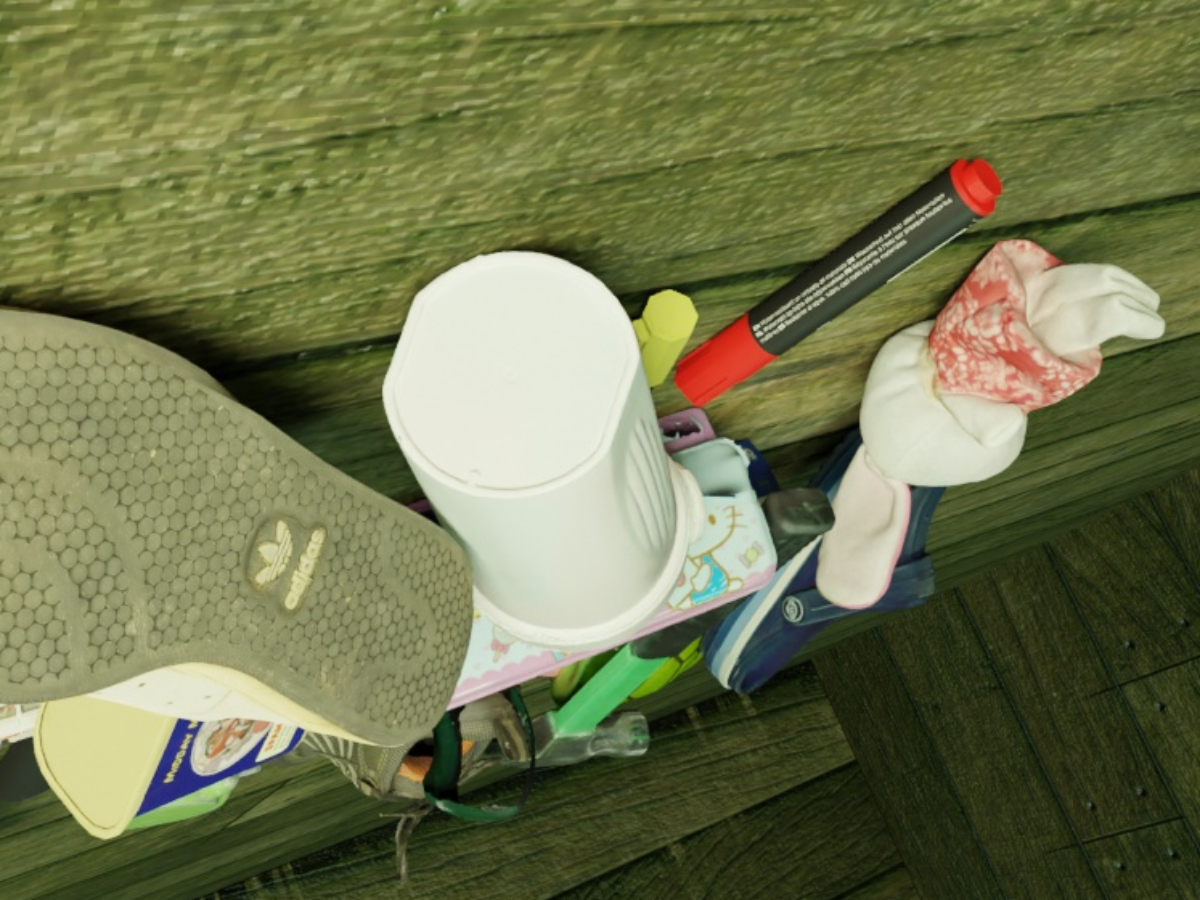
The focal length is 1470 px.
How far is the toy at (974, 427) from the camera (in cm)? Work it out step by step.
Edge pixels: (818, 590), (1143, 281)
Real span across the view ≈ 20.5 cm
Span in the image = √((1143 - 818)² + (590 - 281)²) = 448 px
Depth = focal length × real span / span in the image = 1470 × 20.5 / 448 = 67.3 cm
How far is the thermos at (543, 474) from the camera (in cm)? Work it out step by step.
Edge pixels: (457, 265), (636, 632)
Real span across the view ≈ 14.0 cm
Span in the image = √((636 - 457)² + (632 - 265)²) = 408 px
Depth = focal length × real span / span in the image = 1470 × 14.0 / 408 = 50.4 cm
